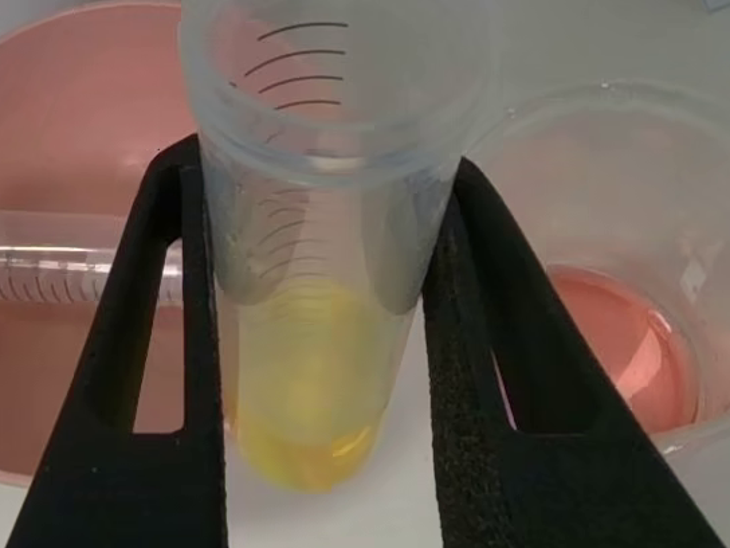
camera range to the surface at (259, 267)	108 millimetres
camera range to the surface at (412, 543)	274 millimetres
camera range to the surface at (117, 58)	277 millimetres
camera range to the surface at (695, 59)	321 millimetres
